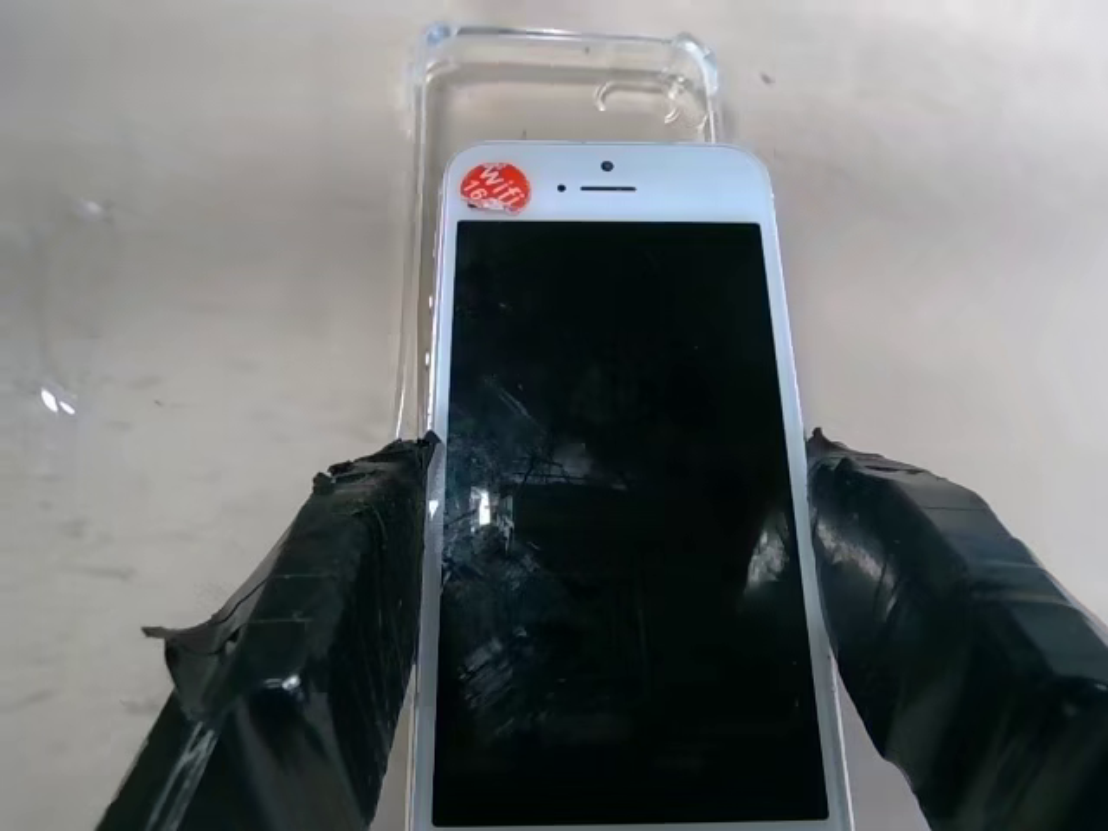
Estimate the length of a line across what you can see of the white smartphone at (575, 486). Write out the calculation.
True span ≈ 5.4 cm
Opposite edges: (433, 486), (805, 486)
Span in pixels = 805 − 433 = 372 px
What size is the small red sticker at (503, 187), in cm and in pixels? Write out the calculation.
True span ≈ 1.1 cm
Opposite edges: (461, 187), (528, 187)
Span in pixels = 528 − 461 = 67 px
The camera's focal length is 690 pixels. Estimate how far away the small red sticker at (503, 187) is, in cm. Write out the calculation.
Distance = focal length × true span ÷ span in pixels = 690 × 1.1 ÷ 67 = 11.3 cm
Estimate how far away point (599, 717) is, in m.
0.09
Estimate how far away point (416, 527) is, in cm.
9.1
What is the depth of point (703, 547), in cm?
9.3
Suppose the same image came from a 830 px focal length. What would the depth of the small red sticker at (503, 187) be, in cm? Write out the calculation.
Distance = focal length × true span ÷ span in pixels = 830 × 1.1 ÷ 67 = 13.6 cm
